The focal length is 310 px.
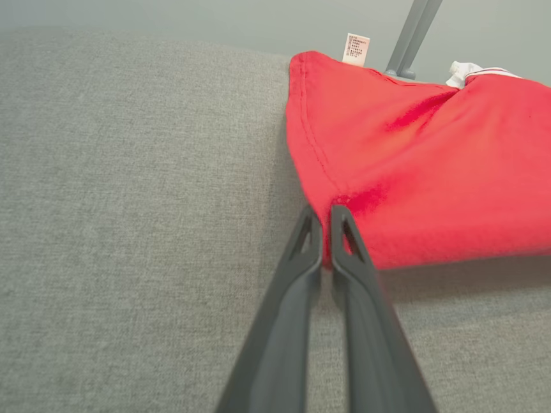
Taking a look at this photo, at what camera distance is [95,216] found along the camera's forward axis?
178 millimetres

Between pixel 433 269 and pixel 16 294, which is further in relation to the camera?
pixel 433 269

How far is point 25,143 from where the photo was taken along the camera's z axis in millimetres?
207

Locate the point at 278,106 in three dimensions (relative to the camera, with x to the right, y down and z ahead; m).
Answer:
(0.003, -0.085, 0.264)

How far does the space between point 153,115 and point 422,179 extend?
0.630 feet

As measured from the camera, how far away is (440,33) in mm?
600

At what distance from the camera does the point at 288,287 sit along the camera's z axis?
0.072 metres

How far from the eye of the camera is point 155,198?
190 millimetres

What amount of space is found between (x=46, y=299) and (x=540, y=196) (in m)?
0.289

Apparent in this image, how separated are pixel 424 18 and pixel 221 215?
62.7 cm

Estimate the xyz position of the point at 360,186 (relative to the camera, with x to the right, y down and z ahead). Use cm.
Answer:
(4.6, -1.1, 16.6)

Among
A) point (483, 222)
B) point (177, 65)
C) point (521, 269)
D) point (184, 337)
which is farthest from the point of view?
point (177, 65)

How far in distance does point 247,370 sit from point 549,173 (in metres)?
0.265

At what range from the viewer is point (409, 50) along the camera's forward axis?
0.616 metres

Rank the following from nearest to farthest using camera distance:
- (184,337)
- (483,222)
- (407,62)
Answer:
(184,337), (483,222), (407,62)

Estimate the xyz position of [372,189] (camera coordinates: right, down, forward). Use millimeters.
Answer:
(53, -9, 167)

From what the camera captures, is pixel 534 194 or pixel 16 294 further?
pixel 534 194

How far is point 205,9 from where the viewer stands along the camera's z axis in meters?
0.546

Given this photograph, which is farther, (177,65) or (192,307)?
(177,65)

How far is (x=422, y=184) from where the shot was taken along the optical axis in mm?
179

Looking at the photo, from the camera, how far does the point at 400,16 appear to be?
22.11 inches

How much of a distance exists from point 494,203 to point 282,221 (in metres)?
0.134

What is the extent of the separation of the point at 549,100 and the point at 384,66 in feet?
1.315
